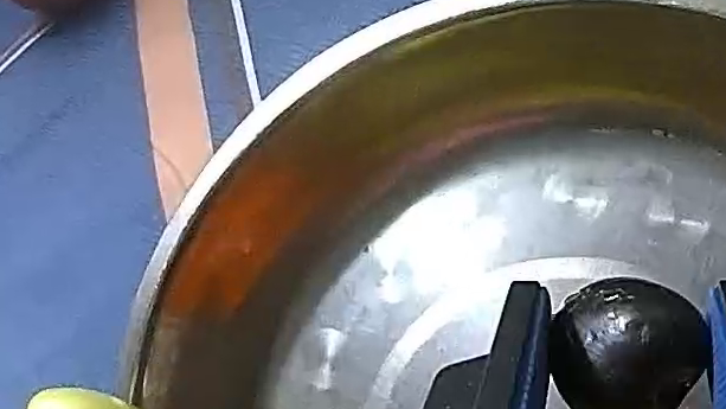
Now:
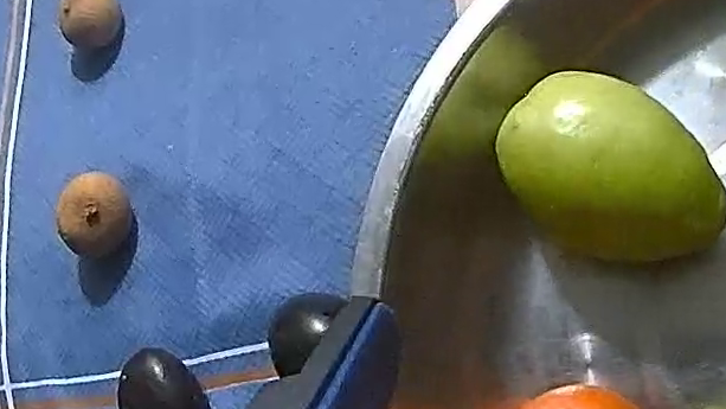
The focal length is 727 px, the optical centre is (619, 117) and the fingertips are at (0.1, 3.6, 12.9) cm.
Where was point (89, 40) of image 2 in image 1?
out of view
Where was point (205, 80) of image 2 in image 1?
[35, 347]
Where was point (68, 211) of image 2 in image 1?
out of view
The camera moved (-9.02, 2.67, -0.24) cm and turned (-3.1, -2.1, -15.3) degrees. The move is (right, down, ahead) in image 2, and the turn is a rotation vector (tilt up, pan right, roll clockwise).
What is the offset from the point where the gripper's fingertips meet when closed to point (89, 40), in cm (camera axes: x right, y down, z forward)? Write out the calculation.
Match in image 1: out of view, so can't triangulate
Depth ≈ 20.8 cm
Right of the camera ≈ -18.9 cm
Down from the camera ≈ -2.7 cm
From the fingertips = (right, down, depth) − fingertips = (-18.9, -2.7, 20.8) − (0.1, 3.6, 12.9) = (-19.0, -6.3, 7.9) cm
Between the fingers? no
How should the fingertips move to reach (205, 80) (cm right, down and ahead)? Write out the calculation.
Match in image 1: (35, 347)
Lens distortion: too large to triangulate
Depth ≈ 20.7 cm
Right of the camera ≈ -13.4 cm
Down from the camera ≈ -1.2 cm
From the fingertips = (right, down, depth) − fingertips = (-13.4, -1.2, 20.7) − (0.1, 3.6, 12.9) = (-13.5, -4.8, 7.8) cm
Between the fingers? no
